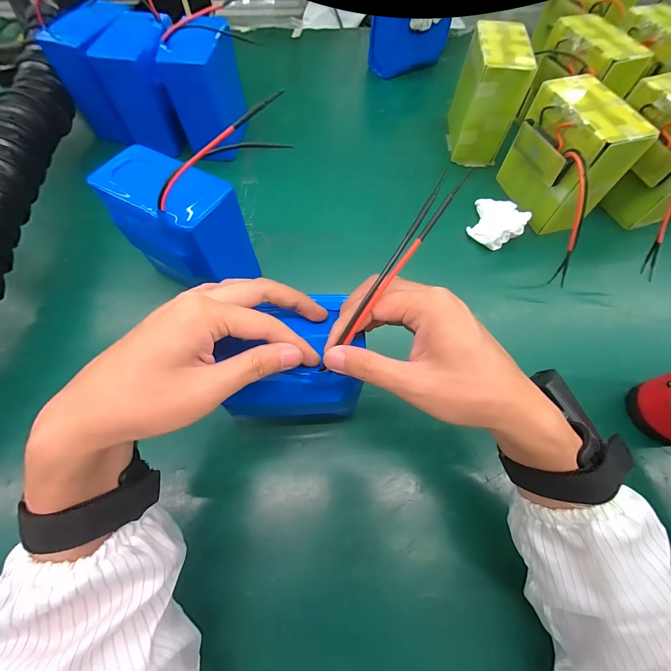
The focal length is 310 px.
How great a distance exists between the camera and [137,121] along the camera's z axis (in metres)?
0.506

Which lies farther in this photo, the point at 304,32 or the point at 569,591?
the point at 304,32

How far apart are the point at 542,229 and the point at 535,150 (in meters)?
0.110

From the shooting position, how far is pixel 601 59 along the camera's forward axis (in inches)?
17.51

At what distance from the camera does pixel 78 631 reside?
17.1 centimetres

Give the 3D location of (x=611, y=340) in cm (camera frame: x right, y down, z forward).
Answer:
(35.0, 0.6, 39.4)

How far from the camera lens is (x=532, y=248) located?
47.3 centimetres

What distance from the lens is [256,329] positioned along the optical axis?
0.631ft

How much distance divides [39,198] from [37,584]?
48.5 cm

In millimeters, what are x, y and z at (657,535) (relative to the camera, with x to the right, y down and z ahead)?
(189, 118, 183)

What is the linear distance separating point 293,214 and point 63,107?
0.409 m

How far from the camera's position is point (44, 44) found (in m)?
0.432

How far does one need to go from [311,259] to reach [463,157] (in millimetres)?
325

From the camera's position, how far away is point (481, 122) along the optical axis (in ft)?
1.622

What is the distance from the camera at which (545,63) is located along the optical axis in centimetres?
51.6

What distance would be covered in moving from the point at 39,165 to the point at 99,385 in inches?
18.23

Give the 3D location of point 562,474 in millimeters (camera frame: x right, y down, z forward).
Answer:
(136, 84, 186)

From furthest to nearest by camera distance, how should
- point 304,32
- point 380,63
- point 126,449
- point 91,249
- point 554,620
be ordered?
point 304,32
point 380,63
point 91,249
point 554,620
point 126,449

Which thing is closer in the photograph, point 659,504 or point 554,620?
point 554,620

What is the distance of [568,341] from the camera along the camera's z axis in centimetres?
40.5

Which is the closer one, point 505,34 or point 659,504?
point 659,504

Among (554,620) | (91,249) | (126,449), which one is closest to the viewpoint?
(126,449)

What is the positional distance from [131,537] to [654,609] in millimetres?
305
